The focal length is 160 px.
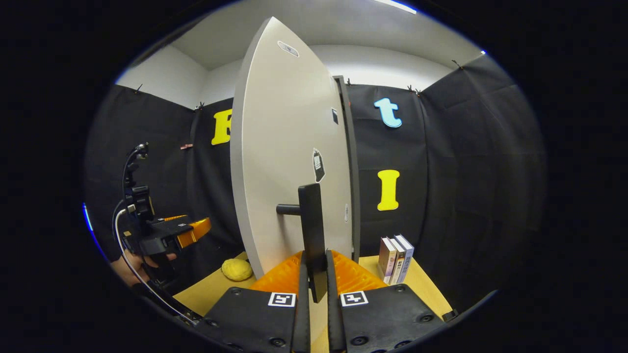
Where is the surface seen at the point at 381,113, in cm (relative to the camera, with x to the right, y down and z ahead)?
(43.2, -47.8, 85.4)

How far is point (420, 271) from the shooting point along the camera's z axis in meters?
0.473

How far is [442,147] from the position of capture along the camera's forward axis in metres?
0.689

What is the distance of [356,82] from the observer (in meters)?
0.900

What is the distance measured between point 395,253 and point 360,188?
49.4 centimetres

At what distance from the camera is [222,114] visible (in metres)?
0.885

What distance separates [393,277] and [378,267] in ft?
0.475

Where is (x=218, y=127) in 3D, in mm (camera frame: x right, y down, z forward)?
(-673, -414, 889)

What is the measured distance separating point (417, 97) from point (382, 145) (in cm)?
58.1

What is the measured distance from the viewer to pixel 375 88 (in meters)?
0.865

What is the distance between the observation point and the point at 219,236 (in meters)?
0.891

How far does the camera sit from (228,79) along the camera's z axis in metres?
0.922

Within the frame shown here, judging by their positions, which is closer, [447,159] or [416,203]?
[447,159]

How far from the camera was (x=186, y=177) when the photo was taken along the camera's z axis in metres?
0.846

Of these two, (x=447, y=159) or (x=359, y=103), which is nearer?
(x=447, y=159)

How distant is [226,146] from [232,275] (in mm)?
867

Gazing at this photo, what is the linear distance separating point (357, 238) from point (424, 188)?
0.769m

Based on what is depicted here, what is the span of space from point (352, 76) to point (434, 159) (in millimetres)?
884

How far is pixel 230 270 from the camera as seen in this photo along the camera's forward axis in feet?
1.719

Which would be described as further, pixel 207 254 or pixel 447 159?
pixel 207 254

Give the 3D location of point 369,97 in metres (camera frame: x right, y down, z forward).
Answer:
(0.365, -0.622, 0.867)
